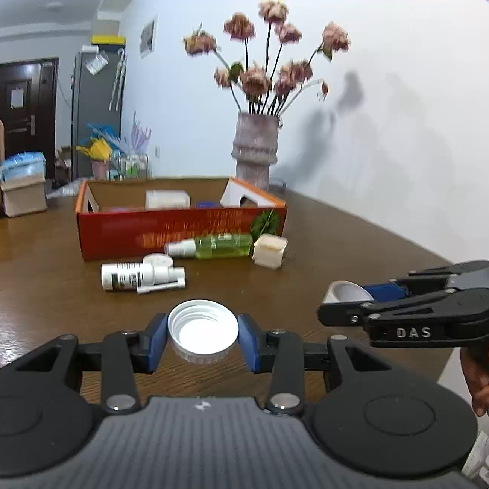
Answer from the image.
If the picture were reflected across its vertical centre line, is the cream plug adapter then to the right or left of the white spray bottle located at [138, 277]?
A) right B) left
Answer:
B
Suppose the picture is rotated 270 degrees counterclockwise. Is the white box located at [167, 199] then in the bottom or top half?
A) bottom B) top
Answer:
B
